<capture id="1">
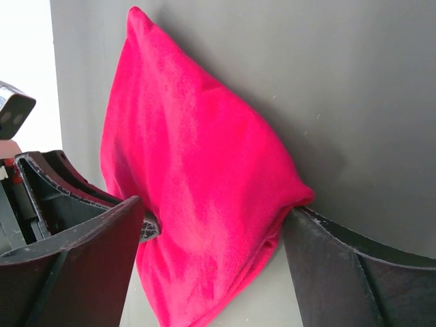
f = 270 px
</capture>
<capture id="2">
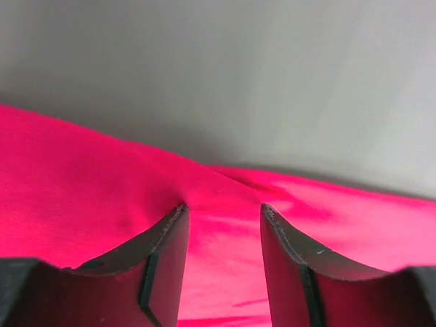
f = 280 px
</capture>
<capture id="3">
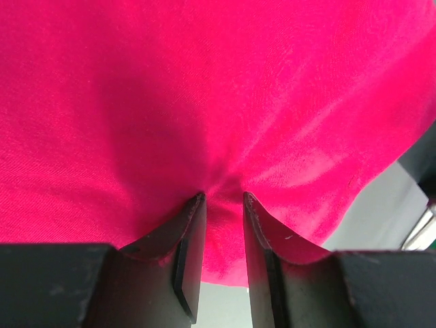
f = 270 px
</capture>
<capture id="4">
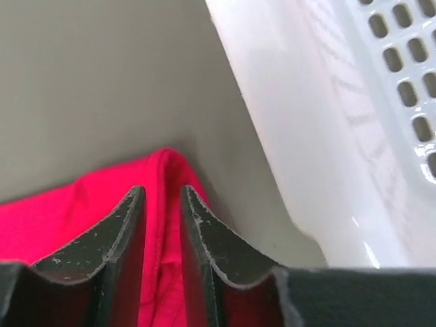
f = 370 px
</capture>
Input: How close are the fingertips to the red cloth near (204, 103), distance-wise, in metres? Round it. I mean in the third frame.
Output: 0.06
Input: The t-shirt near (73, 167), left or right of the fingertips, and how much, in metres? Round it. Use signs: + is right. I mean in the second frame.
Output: -0.07
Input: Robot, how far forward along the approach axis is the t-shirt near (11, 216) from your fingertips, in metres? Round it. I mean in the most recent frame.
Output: 0.03
